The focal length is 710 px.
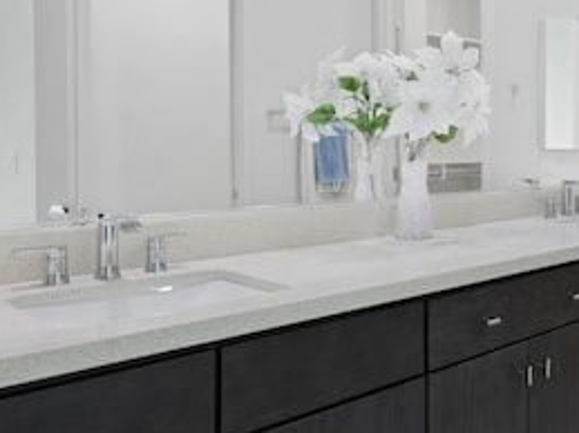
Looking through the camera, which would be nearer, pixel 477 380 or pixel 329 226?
pixel 477 380

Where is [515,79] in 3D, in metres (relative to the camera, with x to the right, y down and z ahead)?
(0.84, -0.51, 2.49)

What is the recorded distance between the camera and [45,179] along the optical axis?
160 cm

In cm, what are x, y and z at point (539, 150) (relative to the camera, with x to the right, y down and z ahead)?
(97, -25, 262)

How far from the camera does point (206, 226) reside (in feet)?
5.78

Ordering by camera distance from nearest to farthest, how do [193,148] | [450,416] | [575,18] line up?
[450,416], [193,148], [575,18]

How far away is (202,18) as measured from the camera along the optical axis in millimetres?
1765

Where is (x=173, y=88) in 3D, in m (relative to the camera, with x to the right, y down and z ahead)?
(-0.26, -0.31, 1.75)

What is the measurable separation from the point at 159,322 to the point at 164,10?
2.84 ft

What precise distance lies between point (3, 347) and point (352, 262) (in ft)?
2.59

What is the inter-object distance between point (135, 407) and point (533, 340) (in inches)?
38.2

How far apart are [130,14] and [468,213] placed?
1.23 m

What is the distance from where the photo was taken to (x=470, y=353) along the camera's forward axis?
153 centimetres

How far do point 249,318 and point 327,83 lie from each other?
93cm

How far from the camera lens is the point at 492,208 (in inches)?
94.2

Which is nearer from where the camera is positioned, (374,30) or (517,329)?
(517,329)

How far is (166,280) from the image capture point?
1.57 m

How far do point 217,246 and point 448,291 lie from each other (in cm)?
58

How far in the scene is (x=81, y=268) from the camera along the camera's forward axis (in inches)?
63.4

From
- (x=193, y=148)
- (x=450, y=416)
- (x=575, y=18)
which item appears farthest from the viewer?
(x=575, y=18)

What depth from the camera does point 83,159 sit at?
1639 millimetres

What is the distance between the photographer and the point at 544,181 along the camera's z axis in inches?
103

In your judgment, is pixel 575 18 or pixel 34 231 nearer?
pixel 34 231
